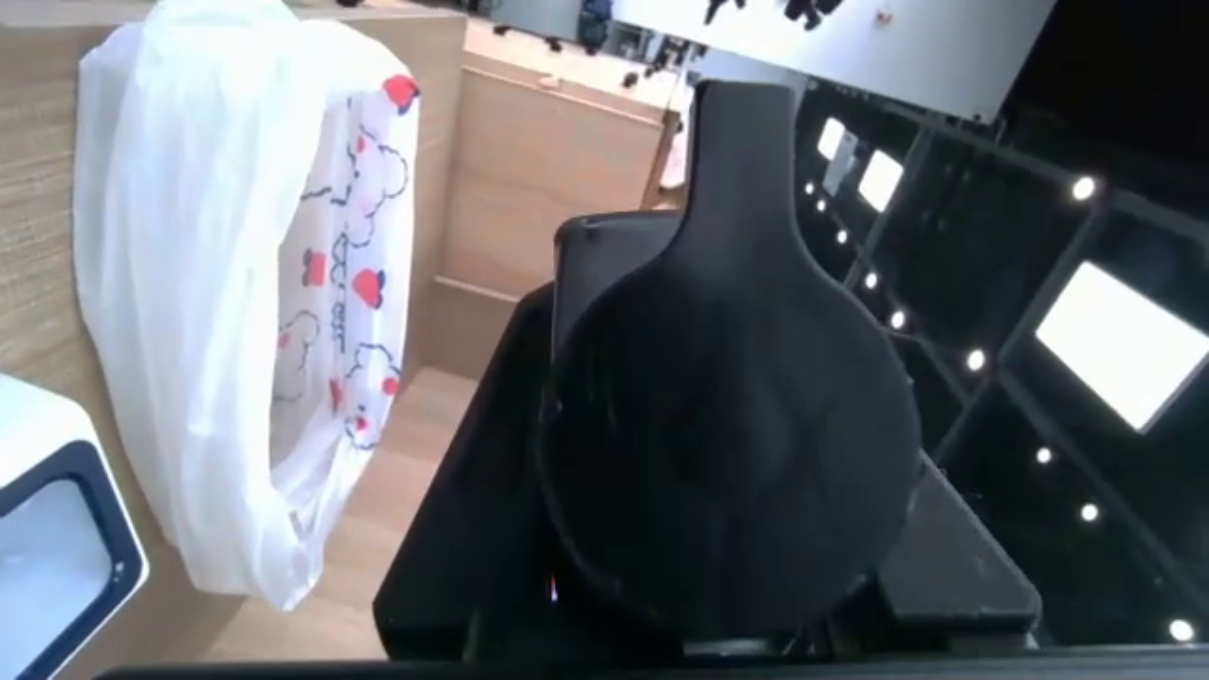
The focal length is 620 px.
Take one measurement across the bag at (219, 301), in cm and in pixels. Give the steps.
Physical span ~ 18.6 cm
Opposite edges: (80, 295), (407, 311)
Apparent span = sqrt((407 - 80)**2 + (311 - 295)**2) = 327 px
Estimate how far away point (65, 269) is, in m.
0.288
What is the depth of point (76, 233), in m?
0.280
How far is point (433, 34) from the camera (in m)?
0.650
